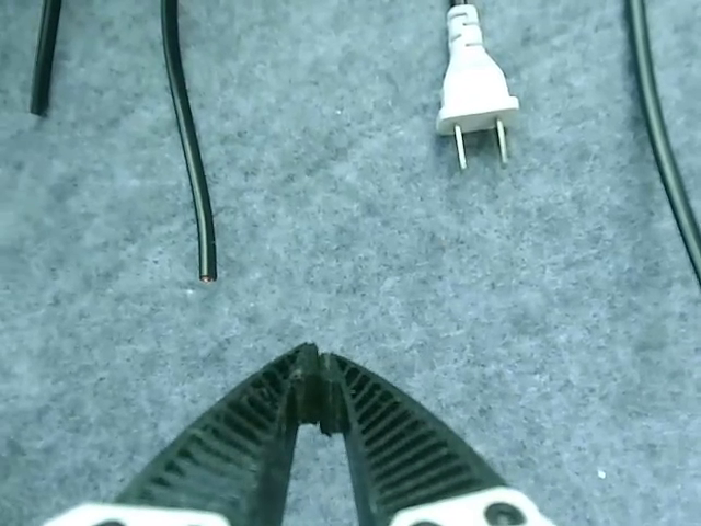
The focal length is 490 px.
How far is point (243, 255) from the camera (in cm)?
16.6
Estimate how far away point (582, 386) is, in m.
0.15
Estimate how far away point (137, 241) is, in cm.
17.0
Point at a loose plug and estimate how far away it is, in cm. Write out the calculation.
Location: (477, 90)
Opposite edges: (443, 83), (508, 89)
Span in pixels = √((508 - 443)² + (89 - 83)²) = 65 px
Actual span ≈ 2.0 cm
Distance from the camera = focal length × actual span / span in pixels = 490 × 2.0 / 65 = 15.1 cm
